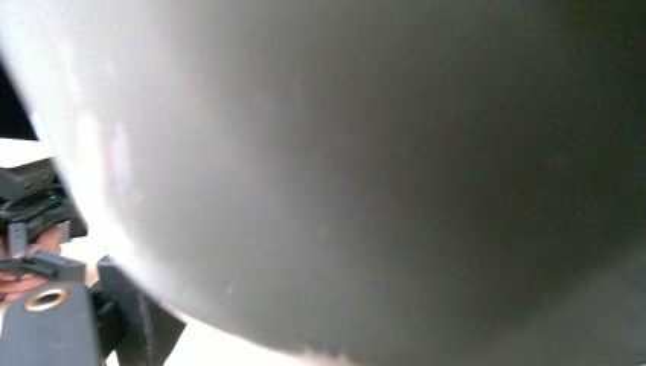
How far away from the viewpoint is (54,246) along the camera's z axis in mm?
320

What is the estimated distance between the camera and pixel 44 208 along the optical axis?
12.95 inches

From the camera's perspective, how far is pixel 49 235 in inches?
12.72

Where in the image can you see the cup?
(366,166)

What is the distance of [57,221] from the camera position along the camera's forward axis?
0.336m

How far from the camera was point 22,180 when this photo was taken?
30.4cm
